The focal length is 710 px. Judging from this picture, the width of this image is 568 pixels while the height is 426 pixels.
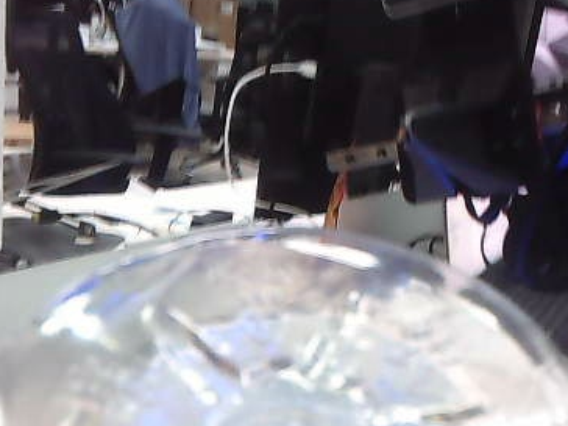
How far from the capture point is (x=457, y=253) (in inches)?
41.99

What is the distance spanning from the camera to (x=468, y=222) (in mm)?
1073

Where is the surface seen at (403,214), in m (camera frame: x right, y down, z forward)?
(0.198, 0.002, 1.165)

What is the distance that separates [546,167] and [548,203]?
0.07m

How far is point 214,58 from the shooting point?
445.8cm

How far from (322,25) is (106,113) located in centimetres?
134.8

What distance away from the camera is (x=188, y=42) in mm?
3538

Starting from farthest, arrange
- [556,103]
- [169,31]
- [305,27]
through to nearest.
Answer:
[169,31] → [305,27] → [556,103]

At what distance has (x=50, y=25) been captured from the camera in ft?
7.60

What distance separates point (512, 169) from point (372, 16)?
915mm

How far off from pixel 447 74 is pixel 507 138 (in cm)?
4.8

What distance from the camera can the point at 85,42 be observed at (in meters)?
2.47

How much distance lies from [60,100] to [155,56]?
4.412 ft

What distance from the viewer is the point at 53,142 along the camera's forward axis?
214.8cm

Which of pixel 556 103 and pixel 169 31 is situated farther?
pixel 169 31

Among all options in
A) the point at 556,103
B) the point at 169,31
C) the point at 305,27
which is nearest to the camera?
the point at 556,103

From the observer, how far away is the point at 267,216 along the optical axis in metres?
1.21

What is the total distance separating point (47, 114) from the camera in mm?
2185

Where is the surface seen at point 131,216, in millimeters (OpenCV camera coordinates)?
(-258, 6, 1247)

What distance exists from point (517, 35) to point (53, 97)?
206.0cm

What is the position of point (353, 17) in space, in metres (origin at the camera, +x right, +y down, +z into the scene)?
(0.115, -0.321, 1.176)

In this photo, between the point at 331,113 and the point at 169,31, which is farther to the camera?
the point at 169,31
